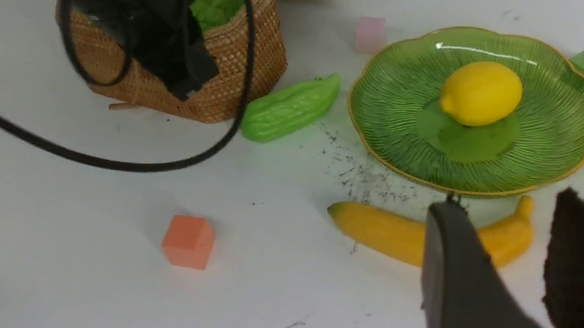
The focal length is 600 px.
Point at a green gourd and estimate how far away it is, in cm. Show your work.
Pixel: (281, 112)
Edges: (241, 128), (338, 90)
Apparent size = sqrt((338 - 241)^2 + (128 - 90)^2) = 104 px
Physical size: about 12.0 cm
Distance = focal length * physical size / apparent size = 600 * 12.0 / 104 = 69.2 cm
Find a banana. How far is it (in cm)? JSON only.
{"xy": [387, 233], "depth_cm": 54.2}
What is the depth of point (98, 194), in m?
0.67
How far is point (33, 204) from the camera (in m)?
0.68
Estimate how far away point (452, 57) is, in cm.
71.0
